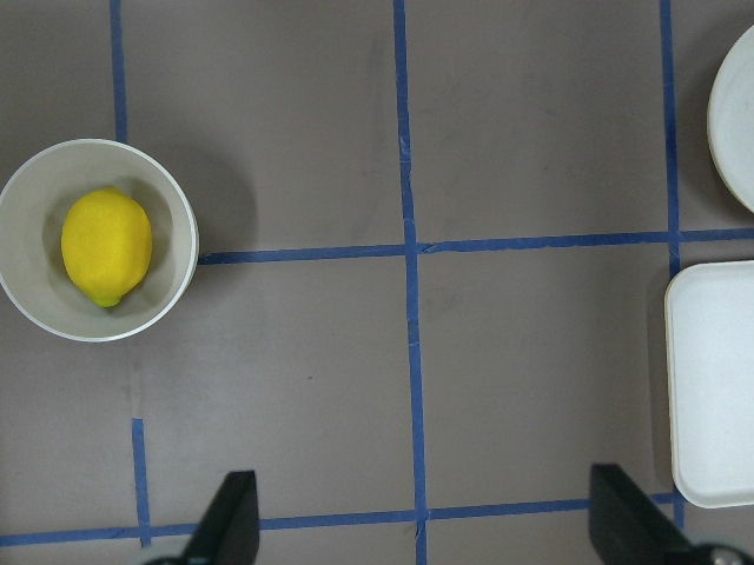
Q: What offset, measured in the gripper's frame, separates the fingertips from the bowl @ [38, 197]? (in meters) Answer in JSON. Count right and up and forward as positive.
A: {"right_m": -0.279, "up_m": 0.094, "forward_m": 0.276}
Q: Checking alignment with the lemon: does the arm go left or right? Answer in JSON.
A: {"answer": "left"}
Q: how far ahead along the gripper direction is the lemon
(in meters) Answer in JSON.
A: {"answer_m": 0.263}
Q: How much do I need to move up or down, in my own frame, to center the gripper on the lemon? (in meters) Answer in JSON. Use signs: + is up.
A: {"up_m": 0.060}
